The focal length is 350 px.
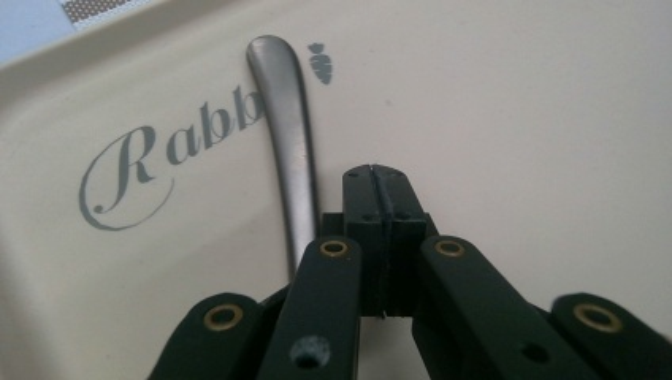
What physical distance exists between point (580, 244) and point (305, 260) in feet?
0.33

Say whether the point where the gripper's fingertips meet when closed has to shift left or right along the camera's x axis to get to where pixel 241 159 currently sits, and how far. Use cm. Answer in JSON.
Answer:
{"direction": "left", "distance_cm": 4.2}

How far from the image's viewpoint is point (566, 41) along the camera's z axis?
0.15 m

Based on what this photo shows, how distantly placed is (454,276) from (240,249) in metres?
0.07

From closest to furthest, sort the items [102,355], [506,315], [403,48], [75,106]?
[506,315], [102,355], [75,106], [403,48]

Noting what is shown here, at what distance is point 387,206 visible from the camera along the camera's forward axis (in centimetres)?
8.3

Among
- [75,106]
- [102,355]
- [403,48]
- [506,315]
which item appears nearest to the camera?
[506,315]

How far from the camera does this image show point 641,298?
11.1 centimetres

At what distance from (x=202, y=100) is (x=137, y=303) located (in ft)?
0.23

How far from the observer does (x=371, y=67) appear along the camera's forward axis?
5.36 inches

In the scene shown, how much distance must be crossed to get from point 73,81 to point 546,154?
0.571ft

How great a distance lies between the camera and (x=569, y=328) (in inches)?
2.14

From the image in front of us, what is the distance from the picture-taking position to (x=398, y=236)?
0.08 metres

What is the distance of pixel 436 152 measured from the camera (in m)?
0.12

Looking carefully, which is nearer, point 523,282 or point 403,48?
point 523,282

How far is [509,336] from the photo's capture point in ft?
0.17

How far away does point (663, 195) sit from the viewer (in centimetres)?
12.5

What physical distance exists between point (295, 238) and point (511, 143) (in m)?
0.09

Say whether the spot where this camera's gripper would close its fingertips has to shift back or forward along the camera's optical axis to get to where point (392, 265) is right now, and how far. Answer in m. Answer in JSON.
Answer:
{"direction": "back", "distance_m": 0.031}

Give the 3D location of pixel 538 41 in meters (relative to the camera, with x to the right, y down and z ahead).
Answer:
(0.088, -0.065, 0.148)

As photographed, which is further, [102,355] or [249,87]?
[249,87]

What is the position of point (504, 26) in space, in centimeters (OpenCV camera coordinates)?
(7.4, -7.2, 15.0)

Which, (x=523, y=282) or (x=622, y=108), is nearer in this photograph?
(x=523, y=282)

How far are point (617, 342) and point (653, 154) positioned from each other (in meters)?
0.12

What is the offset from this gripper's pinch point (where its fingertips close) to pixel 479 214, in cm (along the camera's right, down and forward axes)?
(3.9, 0.6, 0.6)

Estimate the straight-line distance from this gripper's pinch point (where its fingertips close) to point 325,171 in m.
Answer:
0.02

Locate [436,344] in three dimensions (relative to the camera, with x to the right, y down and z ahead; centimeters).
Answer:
(2.0, 3.1, 6.9)
